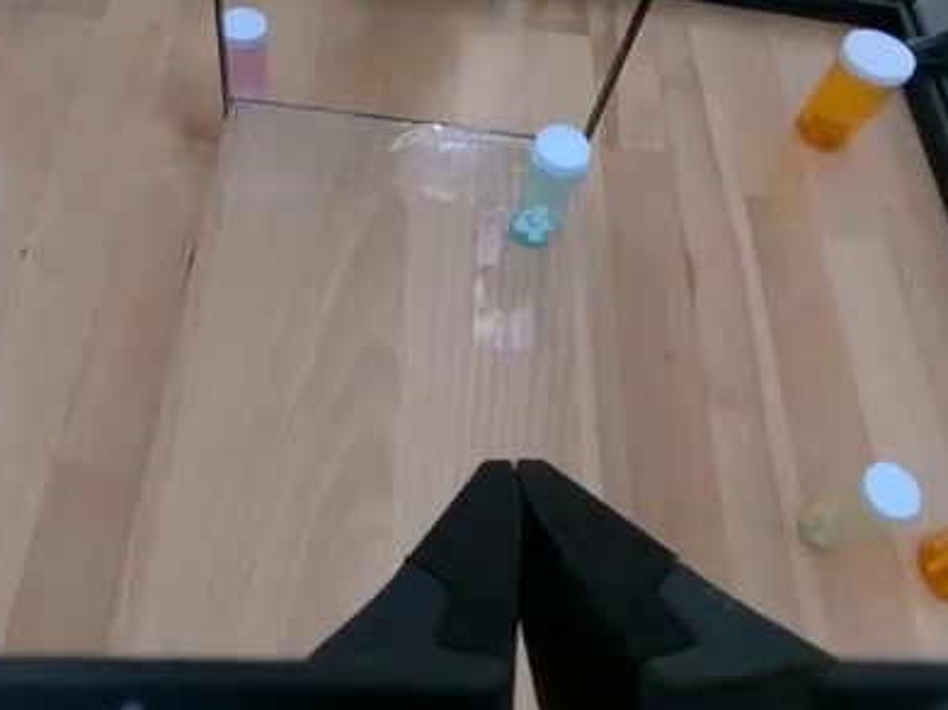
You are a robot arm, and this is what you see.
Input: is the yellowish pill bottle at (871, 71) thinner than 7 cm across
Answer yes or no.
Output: yes
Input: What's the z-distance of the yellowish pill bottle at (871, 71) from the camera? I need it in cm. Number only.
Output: 48.9
